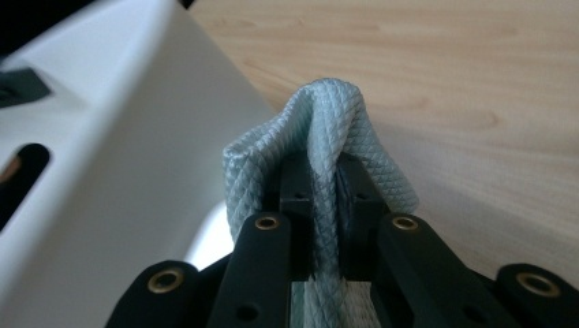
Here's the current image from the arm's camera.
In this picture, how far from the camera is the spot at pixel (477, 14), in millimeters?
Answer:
202 millimeters
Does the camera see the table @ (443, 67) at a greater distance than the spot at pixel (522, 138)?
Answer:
Yes
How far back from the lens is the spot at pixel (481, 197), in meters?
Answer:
0.150 meters
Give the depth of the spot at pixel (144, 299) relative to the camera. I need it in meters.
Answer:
0.053 meters
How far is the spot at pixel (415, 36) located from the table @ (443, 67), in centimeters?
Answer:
4.1 centimeters
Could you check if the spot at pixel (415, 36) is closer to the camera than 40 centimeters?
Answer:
Yes
